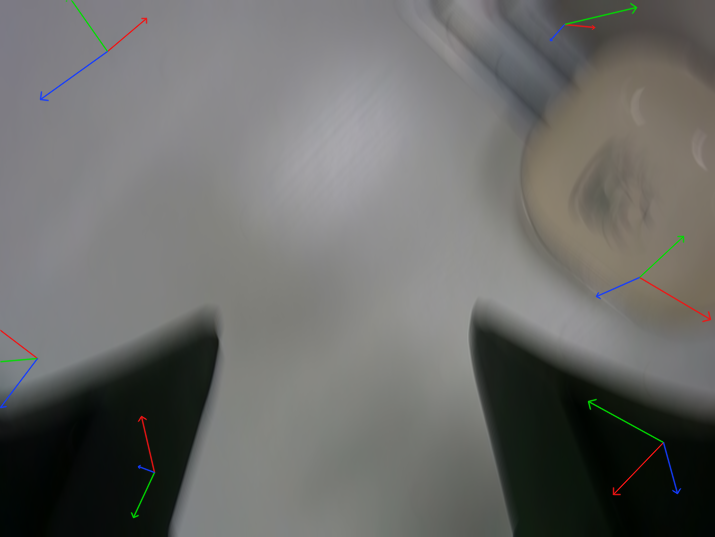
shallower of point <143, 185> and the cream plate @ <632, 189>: cream plate @ <632, 189>
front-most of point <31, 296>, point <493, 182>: point <493, 182>
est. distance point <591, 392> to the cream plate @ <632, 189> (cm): 24.1
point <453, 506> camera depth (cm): 29.5
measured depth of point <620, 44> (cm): 27.9
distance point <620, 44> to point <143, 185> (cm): 33.6
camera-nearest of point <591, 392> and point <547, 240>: point <591, 392>
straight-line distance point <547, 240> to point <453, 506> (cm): 18.5
